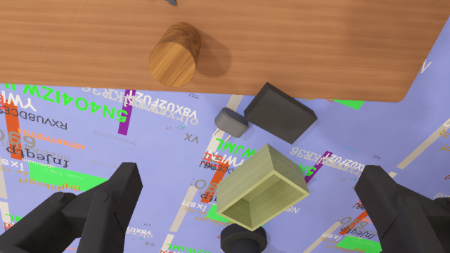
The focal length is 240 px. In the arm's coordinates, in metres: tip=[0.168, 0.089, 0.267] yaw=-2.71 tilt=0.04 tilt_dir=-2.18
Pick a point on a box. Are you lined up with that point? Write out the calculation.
Box: pixel (279, 114)
Going straight down, the gripper lands at: (231, 45)
Error right in the image ≈ 0.059 m
Error up in the image ≈ -0.075 m
Image right, in the arm's axes = (cos(yaw), sin(yaw)) = (cos(-2.71), sin(-2.71)) = (-0.908, -0.418)
Image up, in the arm's axes = (-sin(yaw), cos(yaw)) = (0.418, -0.908)
Move = error right × image right + error up × image up = 0.059 × (-0.908, -0.418) + (-0.075) × (0.418, -0.908) = (-0.085, 0.043) m
Target = tip + move = (0.168, 0.089) + (-0.085, 0.043) = (0.083, 0.132) m
Distance to move = √((-0.085)² + 0.043²) = 0.095 m
Lined up (within 0.02 m)? 0.095 ≥ 0.02, so no
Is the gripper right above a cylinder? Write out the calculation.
Cylinder: pixel (176, 55)
Going straight down, the gripper lands at: (231, 45)
Error right in the image ≈ -0.047 m
Error up in the image ≈ 0.014 m (measured in the arm's xy plane; from this camera angle, the point appears below the landing spot)
Image right, in the arm's axes = (cos(yaw), sin(yaw)) = (cos(-2.71), sin(-2.71)) = (-0.908, -0.418)
Image up, in the arm's axes = (-sin(yaw), cos(yaw)) = (0.418, -0.908)
Move = error right × image right + error up × image up = -0.047 × (-0.908, -0.418) + 0.014 × (0.418, -0.908) = (0.049, 0.007) m
Target = tip + move = (0.168, 0.089) + (0.049, 0.007) = (0.217, 0.096) m
Distance to move = √(0.049² + 0.007²) = 0.049 m
Lined up (within 0.02 m)? 0.049 ≥ 0.02, so no
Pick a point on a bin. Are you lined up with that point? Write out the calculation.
Bin: pixel (264, 195)
Going straight down, the gripper lands at: (231, 45)
Error right in the image ≈ 0.058 m
Error up in the image ≈ -0.237 m
Image right, in the arm's axes = (cos(yaw), sin(yaw)) = (cos(-2.71), sin(-2.71)) = (-0.908, -0.418)
Image up, in the arm's axes = (-sin(yaw), cos(yaw)) = (0.418, -0.908)
Move = error right × image right + error up × image up = 0.058 × (-0.908, -0.418) + (-0.237) × (0.418, -0.908) = (-0.152, 0.191) m
Target = tip + move = (0.168, 0.089) + (-0.152, 0.191) = (0.016, 0.280) m
Distance to move = √((-0.152)² + 0.191²) = 0.244 m
Lined up (within 0.02 m)? 0.244 ≥ 0.02, so no
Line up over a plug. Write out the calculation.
Plug: pixel (230, 124)
Going straight down, the gripper lands at: (231, 45)
Error right in the image ≈ 0.001 m
Error up in the image ≈ -0.088 m
Image right, in the arm's axes = (cos(yaw), sin(yaw)) = (cos(-2.71), sin(-2.71)) = (-0.908, -0.418)
Image up, in the arm's axes = (-sin(yaw), cos(yaw)) = (0.418, -0.908)
Move = error right × image right + error up × image up = 0.001 × (-0.908, -0.418) + (-0.088) × (0.418, -0.908) = (-0.038, 0.079) m
Target = tip + move = (0.168, 0.089) + (-0.038, 0.079) = (0.130, 0.168) m
Distance to move = √((-0.038)² + 0.079²) = 0.088 m
Lined up before the move (within 0.02 m)? 0.088 ≥ 0.02, so no
